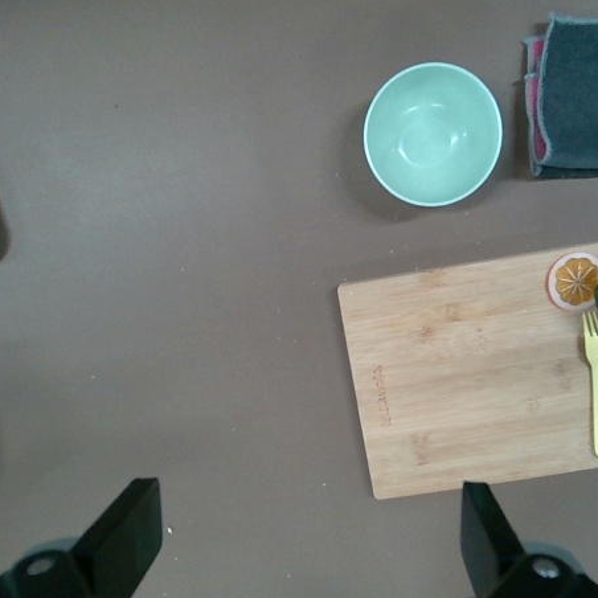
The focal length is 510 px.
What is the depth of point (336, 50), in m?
0.48
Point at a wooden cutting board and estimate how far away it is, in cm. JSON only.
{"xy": [479, 372], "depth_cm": 52.0}
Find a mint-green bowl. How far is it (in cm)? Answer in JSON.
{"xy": [433, 135], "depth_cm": 48.0}
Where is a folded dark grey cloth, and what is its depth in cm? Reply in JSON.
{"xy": [594, 97], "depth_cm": 46.4}
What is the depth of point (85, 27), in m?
0.48
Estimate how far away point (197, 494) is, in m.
0.57
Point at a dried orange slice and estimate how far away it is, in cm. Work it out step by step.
Location: (574, 281)
Opposite edges: (563, 310), (581, 253)
Span in pixels = sqrt((581 - 563)^2 + (310 - 253)^2) = 60 px
Actual span ≈ 5.7 cm
Distance from the camera = focal length * actual span / span in pixels = 510 * 5.7 / 60 = 48.5 cm
